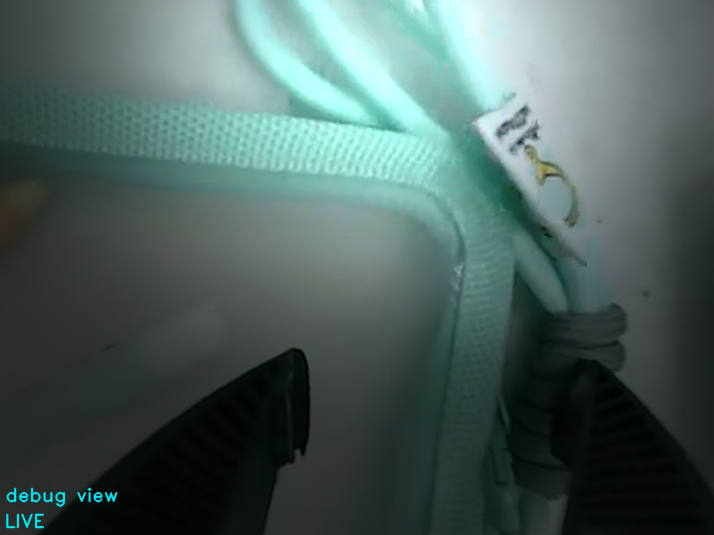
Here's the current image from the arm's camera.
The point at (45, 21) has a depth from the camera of 5 inches.
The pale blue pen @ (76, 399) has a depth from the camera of 6 inches.
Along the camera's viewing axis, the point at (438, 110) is 6 inches out.
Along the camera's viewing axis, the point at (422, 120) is 5 inches out.
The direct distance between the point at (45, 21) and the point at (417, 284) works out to 4 inches.
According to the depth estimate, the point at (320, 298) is 6 inches from the camera.
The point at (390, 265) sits 6 inches from the camera.
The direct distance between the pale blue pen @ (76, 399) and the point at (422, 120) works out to 4 inches.
